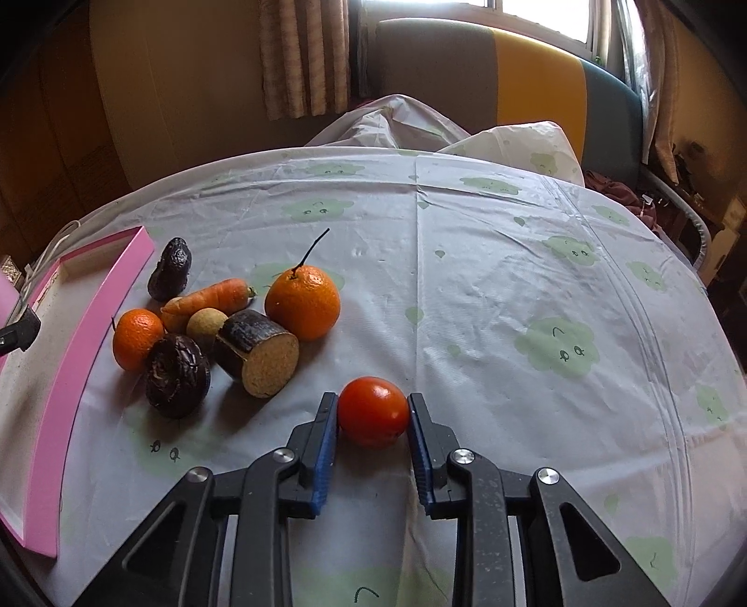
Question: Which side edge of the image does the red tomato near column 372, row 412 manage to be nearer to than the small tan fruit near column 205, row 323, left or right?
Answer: right

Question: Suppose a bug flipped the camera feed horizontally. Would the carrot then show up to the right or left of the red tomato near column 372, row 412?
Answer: right

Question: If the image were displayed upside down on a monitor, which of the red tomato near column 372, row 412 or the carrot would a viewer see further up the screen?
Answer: the red tomato

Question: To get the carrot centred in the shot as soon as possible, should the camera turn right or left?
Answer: left

